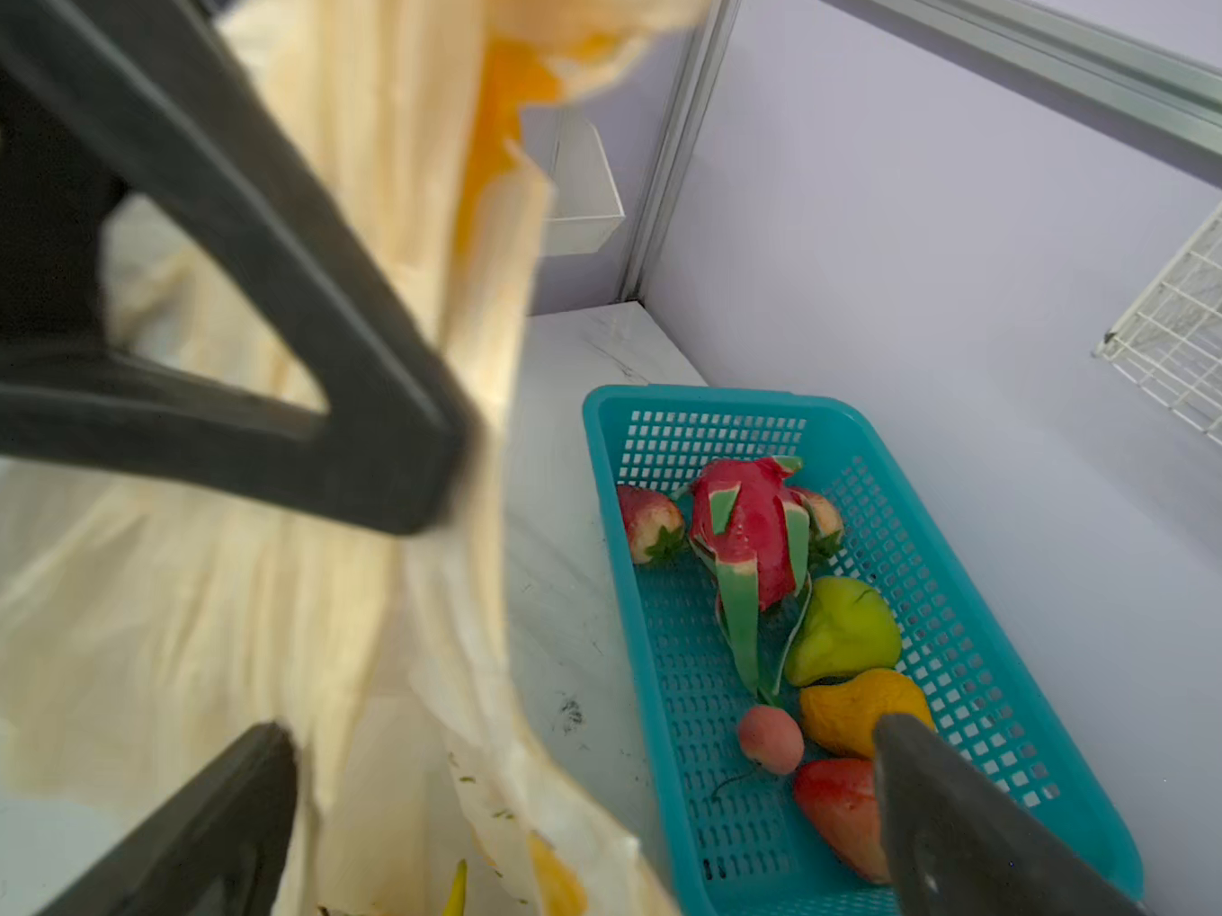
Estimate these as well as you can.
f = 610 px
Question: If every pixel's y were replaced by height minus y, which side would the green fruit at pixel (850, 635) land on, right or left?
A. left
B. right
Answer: B. right

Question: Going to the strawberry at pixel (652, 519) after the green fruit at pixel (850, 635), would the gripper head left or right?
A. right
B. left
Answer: B. left

